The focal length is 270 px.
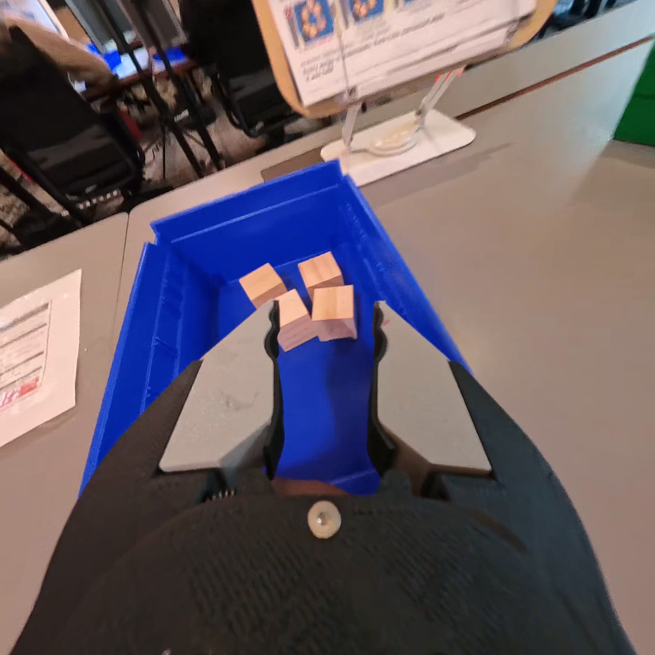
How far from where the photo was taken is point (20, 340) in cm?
39.6

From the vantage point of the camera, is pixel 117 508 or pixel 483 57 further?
pixel 483 57

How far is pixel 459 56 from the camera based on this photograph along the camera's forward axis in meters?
0.312

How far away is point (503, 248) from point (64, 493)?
50.6 cm

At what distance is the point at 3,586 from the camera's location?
225mm

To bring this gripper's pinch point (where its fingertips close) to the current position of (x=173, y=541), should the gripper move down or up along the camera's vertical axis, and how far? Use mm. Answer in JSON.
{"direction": "down", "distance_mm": 51}

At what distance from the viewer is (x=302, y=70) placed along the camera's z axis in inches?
11.65

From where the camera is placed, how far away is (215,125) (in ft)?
9.678

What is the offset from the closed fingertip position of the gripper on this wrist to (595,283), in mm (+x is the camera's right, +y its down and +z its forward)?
(253, -27, 107)

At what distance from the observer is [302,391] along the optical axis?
0.856ft

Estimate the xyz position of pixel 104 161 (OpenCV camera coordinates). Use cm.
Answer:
(-127.5, -95.0, 157.4)

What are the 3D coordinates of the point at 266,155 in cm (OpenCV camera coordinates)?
(-12.6, -35.4, 56.5)

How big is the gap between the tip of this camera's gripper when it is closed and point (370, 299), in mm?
140

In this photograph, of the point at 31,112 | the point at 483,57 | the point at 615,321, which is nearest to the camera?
the point at 615,321

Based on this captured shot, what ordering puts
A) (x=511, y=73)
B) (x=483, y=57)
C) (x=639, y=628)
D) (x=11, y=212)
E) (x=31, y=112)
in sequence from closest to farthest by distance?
(x=639, y=628) < (x=483, y=57) < (x=511, y=73) < (x=31, y=112) < (x=11, y=212)

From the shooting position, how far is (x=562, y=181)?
0.343 meters

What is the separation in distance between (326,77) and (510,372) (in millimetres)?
357

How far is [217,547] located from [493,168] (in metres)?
0.497

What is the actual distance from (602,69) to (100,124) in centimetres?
203.6

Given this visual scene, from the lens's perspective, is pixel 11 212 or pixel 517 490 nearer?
pixel 517 490

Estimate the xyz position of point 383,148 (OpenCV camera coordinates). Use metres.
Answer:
(0.094, -0.298, 0.458)

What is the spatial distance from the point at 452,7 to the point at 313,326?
0.377 metres

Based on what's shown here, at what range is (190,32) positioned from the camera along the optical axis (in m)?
1.349

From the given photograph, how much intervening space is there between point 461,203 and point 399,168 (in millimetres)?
126

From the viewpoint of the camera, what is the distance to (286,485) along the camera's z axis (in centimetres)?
21.3

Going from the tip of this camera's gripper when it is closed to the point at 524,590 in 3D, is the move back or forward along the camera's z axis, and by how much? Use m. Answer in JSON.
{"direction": "back", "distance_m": 0.111}

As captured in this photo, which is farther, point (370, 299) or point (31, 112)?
point (31, 112)
